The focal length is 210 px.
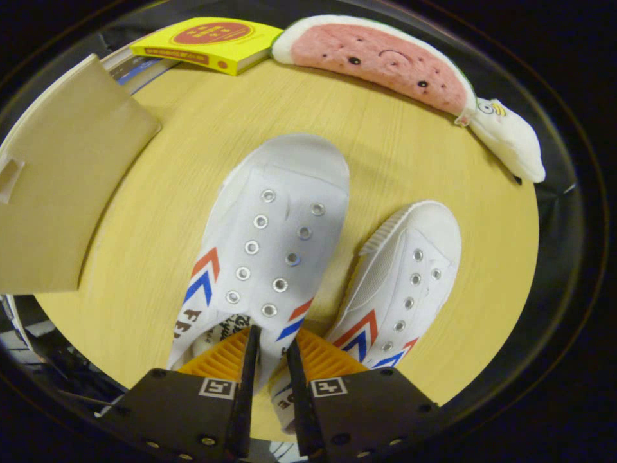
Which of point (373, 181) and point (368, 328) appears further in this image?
point (373, 181)

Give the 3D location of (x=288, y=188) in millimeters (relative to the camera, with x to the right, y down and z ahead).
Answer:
(-12, -32, 131)

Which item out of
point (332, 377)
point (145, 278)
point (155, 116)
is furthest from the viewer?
point (155, 116)

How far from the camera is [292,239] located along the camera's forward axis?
12.6 centimetres

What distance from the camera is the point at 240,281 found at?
120mm

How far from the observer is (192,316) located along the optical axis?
11.1 cm

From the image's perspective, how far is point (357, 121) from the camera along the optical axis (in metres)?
0.202

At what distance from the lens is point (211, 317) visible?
0.114 m

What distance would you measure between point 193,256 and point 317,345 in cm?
12.2

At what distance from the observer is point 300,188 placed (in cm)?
13.1

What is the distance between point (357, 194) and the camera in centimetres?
17.9

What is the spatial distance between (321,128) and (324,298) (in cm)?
18.5

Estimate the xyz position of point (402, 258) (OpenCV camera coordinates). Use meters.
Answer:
(0.063, 0.020, 0.128)

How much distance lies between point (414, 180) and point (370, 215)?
7.7 centimetres

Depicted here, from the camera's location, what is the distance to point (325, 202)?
0.429ft

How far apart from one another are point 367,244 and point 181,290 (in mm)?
155

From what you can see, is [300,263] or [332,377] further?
[300,263]

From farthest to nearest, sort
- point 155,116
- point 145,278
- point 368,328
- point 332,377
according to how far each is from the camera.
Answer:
point 155,116 > point 145,278 > point 368,328 > point 332,377

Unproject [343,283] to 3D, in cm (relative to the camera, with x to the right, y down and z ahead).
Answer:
(2.8, 4.6, 15.7)

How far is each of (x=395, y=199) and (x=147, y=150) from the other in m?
0.266

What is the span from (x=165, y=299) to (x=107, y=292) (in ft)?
0.275

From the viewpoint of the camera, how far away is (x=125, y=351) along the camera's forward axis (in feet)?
0.379

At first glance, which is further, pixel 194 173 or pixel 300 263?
pixel 194 173
